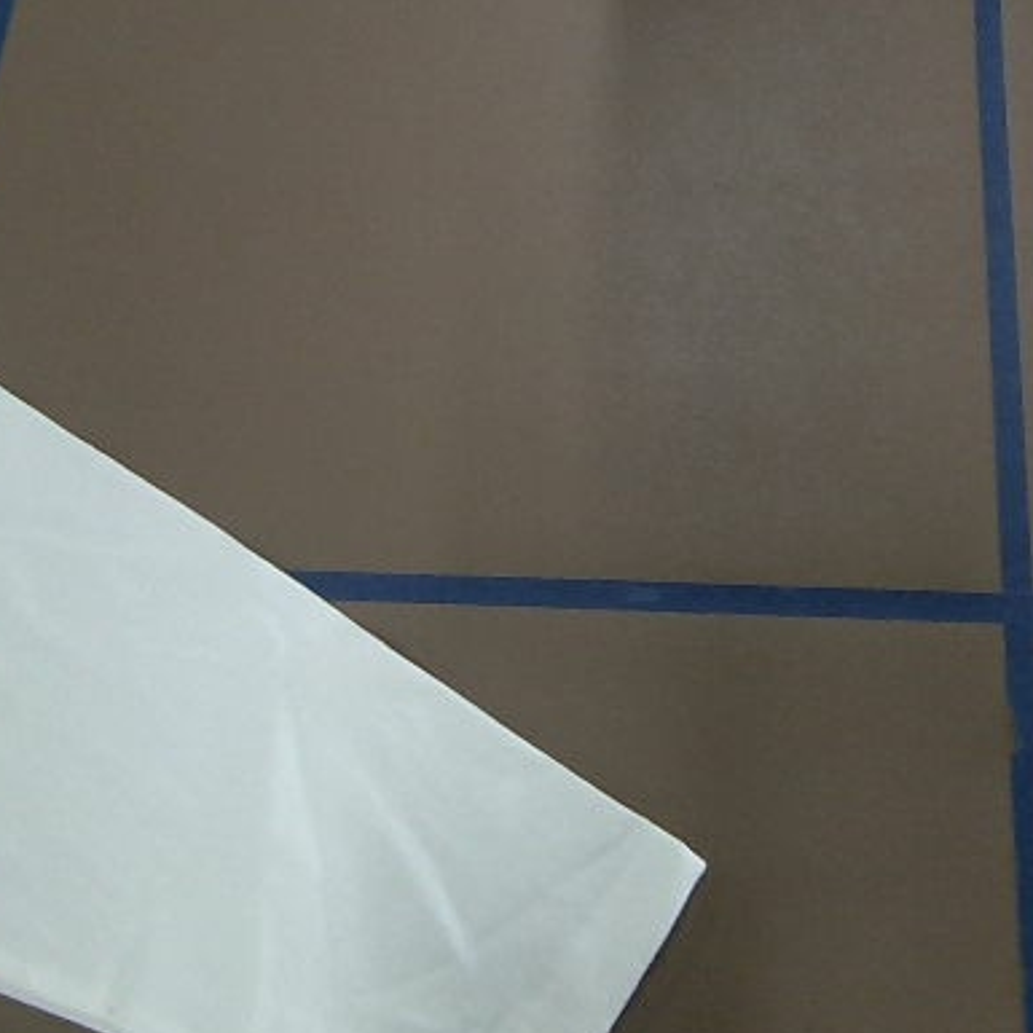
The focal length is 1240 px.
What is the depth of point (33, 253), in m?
0.473
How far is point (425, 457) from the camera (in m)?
0.432
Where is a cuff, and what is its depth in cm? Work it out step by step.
Location: (602, 927)
Opposite edges: (562, 954), (630, 996)
Apparent span = √((630 − 562)² + (996 − 954)²) = 80 px
Physical span ≈ 2.4 cm
Distance from the camera = focal length × physical span ÷ apparent span = 1240 × 2.4 ÷ 80 = 37.2 cm
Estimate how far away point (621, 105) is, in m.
0.472
